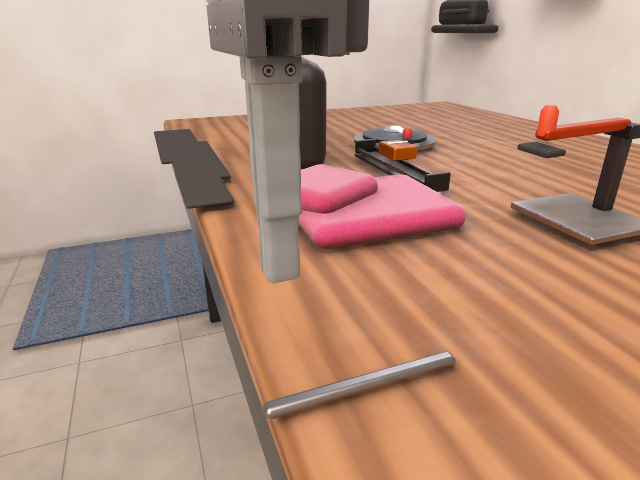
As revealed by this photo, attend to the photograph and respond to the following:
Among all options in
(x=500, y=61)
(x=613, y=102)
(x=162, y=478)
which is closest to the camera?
(x=162, y=478)

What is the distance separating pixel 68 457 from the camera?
1135mm

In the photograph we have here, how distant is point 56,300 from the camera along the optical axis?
177.0 cm

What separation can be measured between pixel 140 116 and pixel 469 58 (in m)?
1.577

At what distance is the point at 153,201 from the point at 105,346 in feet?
3.045

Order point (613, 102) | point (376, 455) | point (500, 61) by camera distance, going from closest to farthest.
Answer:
point (376, 455) < point (613, 102) < point (500, 61)

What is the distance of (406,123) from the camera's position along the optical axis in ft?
4.318

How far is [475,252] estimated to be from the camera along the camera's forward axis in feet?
1.827

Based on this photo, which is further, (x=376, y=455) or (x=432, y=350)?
(x=432, y=350)

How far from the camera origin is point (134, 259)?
6.835 ft

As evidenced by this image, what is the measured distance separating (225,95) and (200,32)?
291mm

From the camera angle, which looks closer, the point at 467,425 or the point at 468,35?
the point at 467,425

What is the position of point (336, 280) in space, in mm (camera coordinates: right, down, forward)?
(18, 44, 496)

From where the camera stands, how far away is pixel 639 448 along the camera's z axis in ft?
0.973

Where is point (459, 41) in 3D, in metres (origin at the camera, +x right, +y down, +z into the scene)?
(0.683, -0.973, 2.221)

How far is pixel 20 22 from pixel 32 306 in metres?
1.127

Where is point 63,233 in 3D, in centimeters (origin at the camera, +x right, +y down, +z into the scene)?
(-123.2, -3.1, 217.6)

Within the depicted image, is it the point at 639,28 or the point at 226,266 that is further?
the point at 639,28

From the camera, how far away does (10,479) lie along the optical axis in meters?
1.080

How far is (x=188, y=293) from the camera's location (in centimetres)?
181.3

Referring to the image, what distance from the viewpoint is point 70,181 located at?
2098mm

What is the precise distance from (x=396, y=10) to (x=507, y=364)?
2354 mm

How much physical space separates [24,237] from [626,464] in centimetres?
242.4
